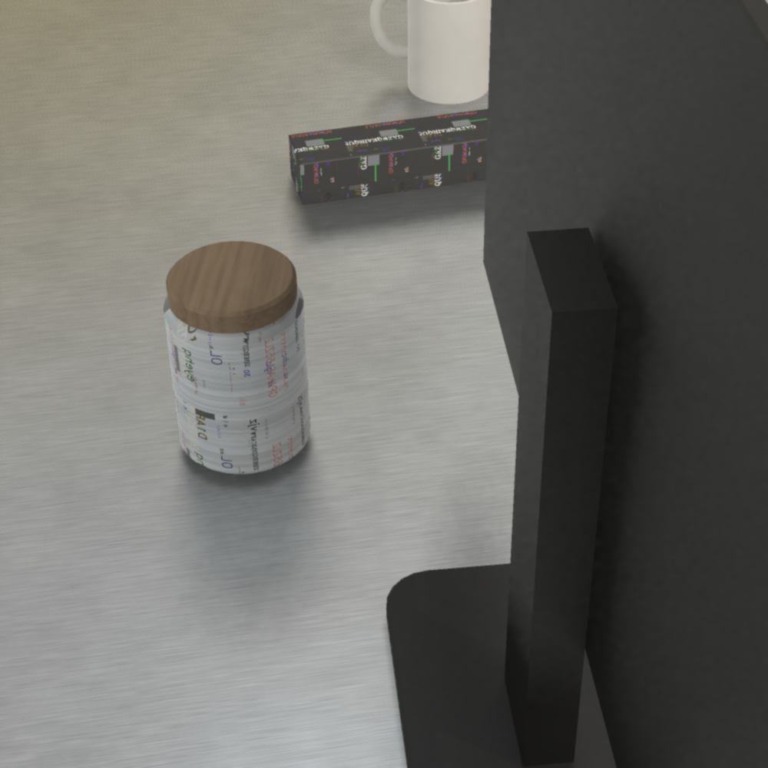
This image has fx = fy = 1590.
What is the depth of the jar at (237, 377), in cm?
93.2
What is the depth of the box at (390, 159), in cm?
122.7
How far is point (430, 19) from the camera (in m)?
1.246
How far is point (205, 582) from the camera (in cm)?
87.3
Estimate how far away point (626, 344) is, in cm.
59.1
